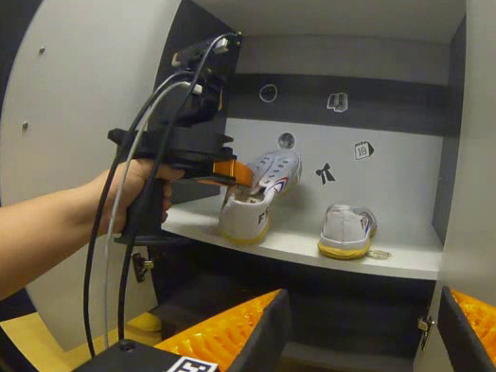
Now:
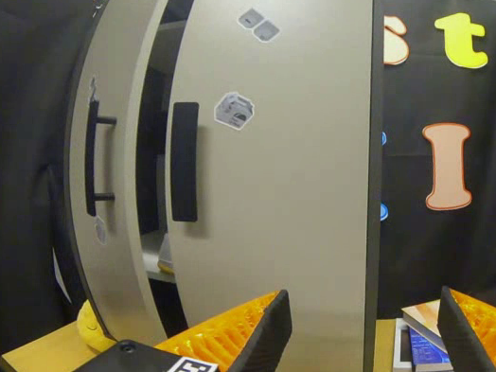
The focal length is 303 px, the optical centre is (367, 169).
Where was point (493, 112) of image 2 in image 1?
out of view
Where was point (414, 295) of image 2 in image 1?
hidden
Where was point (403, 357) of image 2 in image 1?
hidden
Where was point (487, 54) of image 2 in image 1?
out of view
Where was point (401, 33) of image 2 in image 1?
hidden
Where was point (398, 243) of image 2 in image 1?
hidden
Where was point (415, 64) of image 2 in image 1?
out of view
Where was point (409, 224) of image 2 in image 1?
hidden
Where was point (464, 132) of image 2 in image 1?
out of view
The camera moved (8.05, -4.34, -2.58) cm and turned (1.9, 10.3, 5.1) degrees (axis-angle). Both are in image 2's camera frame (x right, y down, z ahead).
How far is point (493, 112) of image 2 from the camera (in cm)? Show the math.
Same point in image 1: out of view, so can't triangulate
Estimated depth ≈ 100.9 cm
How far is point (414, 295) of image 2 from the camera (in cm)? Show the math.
Same point in image 1: hidden, so can't triangulate
Estimated depth ≈ 92.1 cm
